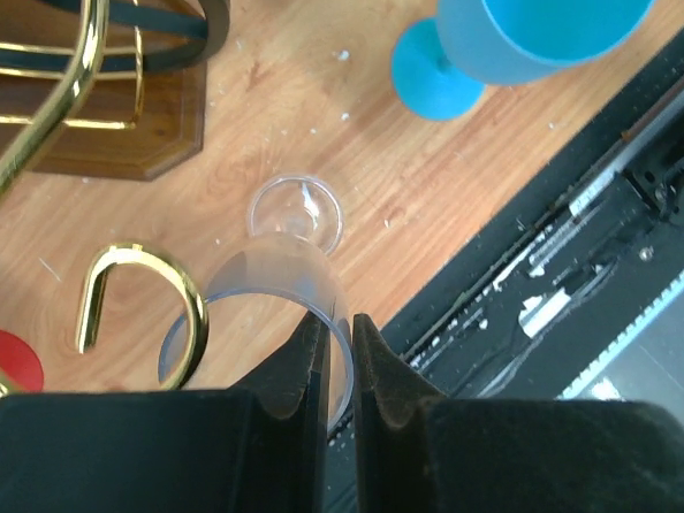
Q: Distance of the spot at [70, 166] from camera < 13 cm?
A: No
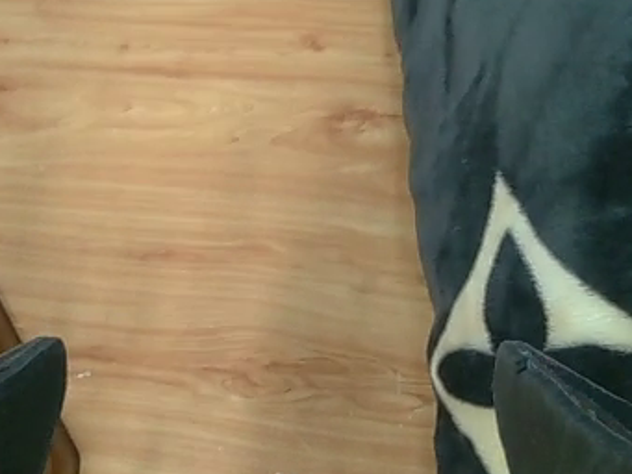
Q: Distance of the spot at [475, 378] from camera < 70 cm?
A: Yes
